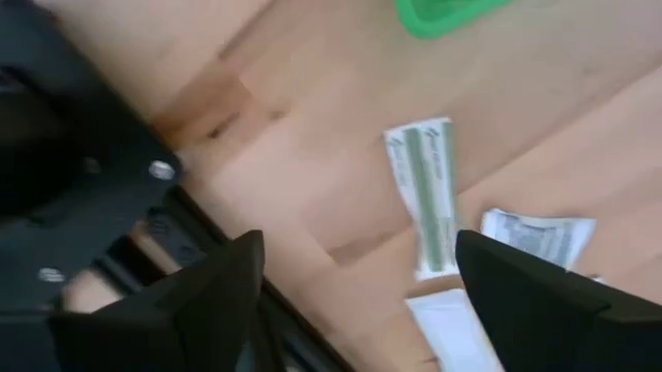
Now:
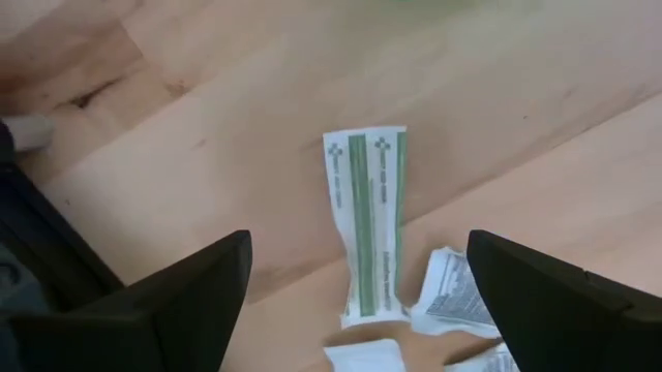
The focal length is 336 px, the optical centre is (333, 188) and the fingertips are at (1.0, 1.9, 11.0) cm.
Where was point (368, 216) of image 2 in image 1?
[427, 189]
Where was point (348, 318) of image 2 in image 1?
[421, 274]
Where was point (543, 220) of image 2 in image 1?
[582, 178]
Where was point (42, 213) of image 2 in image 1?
[199, 214]
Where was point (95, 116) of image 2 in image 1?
[224, 142]
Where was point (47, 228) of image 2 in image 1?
[203, 224]
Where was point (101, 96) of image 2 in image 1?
[227, 128]
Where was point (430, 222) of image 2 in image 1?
[481, 189]
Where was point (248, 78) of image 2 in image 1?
[325, 99]
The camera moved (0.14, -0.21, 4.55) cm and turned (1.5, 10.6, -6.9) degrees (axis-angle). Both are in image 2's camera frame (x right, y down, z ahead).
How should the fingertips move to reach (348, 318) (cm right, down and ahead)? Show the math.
Same point in image 1: (421, 274)
Lens distortion: small
With the camera's turn undone = (421, 274) rotated by (-1.5, -10.6, 6.9) degrees = (346, 287)
Parallax in y = 287 − 318 = -31 px
Pixels from centre = 287 − 188 = 99 px
Depth = (focal length × move down − pixels from centre × move ahead) / parallax = (336 × (-0.21) − 99 × 4.55) / (-31) = (-70.56 − 450.45) / (-31) = -521.01 / (-31) = 16.8 cm
Right of the camera = (x − centre x) × depth / focal length = (348 − 333) × 16.8 / 336 = 0.8 cm
Down from the camera = (y − centre y) × depth / focal length = (318 − 188) × 16.8 / 336 = 6.5 cm
From the fingertips = (right, down, depth) − fingertips = (0.8, 6.5, 16.8) − (1.0, 1.9, 11.0) = (-0.2, 4.6, 5.8) cm
Is that point where the fingertips would close? no
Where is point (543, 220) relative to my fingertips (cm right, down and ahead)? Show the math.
Same point in image 1: (582, 178)
Lens distortion: small
With the camera's turn undone = (582, 178) rotated by (-1.5, -10.6, 6.9) degrees = (496, 211)
Parallax in x = 496 − 543 = -47 px
Pixels from centre = 496 − 333 = 163 px
Depth = (focal length × move right − pixels from centre × move ahead) / parallax = (336 × 0.14 − 163 × 4.55) / (-47) = (47.04 − 741.65) / (-47) = -694.61 / (-47) = 14.8 cm
Right of the camera = (x − centre x) × depth / focal length = (543 − 333) × 14.8 / 336 = 9.2 cm
Down from the camera = (y − centre y) × depth / focal length = (220 − 188) × 14.8 / 336 = 1.4 cm
From the fingertips = (right, down, depth) − fingertips = (9.2, 1.4, 14.8) − (1.0, 1.9, 11.0) = (8.2, -0.5, 3.8) cm
Is that point where the fingertips would close? no
